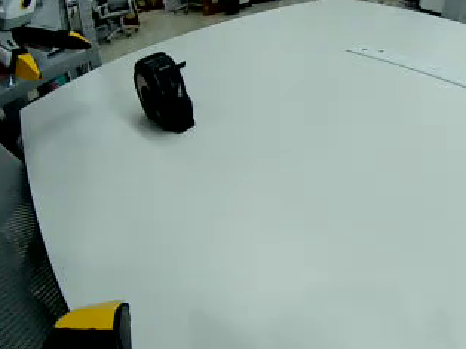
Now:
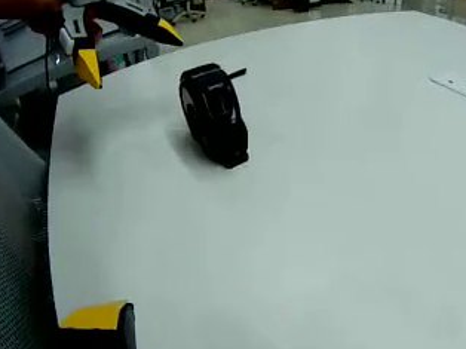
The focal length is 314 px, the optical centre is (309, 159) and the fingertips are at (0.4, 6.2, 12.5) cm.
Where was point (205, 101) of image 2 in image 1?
[157, 81]
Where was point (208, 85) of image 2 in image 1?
[158, 67]
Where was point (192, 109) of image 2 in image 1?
[146, 89]
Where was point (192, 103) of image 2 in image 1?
[146, 84]
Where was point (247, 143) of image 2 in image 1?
[192, 111]
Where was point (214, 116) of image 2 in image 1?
[165, 92]
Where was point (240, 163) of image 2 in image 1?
[188, 128]
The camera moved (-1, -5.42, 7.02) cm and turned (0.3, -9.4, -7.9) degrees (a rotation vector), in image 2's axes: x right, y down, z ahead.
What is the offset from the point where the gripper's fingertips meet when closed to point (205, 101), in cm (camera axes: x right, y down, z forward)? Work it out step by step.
Same point in image 1: (157, 81)
Lens distortion: too large to triangulate
Estimated depth ~ 27.6 cm
Right of the camera ~ -9.7 cm
Down from the camera ~ -5.4 cm
From the fingertips = (right, down, depth) - fingertips = (-9.7, -5.4, 27.6) - (0.4, 6.2, 12.5) = (-10.1, -11.6, 15.1) cm
Between the fingers? no
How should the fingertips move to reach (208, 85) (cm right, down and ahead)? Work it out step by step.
Same point in image 1: (158, 67)
Lens distortion: too large to triangulate
Estimated depth ~ 27.8 cm
Right of the camera ~ -9.5 cm
Down from the camera ~ -7.0 cm
From the fingertips = (right, down, depth) - fingertips = (-9.5, -7.0, 27.8) - (0.4, 6.2, 12.5) = (-9.9, -13.2, 15.3) cm
Between the fingers? no
